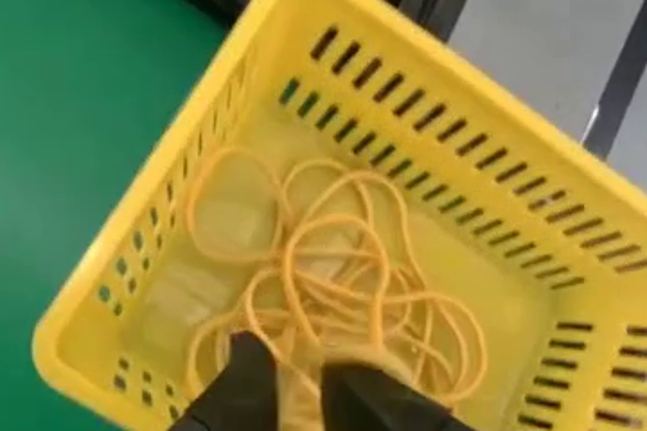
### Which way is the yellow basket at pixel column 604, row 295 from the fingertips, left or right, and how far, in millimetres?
right 103 millimetres

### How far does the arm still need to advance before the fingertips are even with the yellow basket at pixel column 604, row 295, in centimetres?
7.3 centimetres

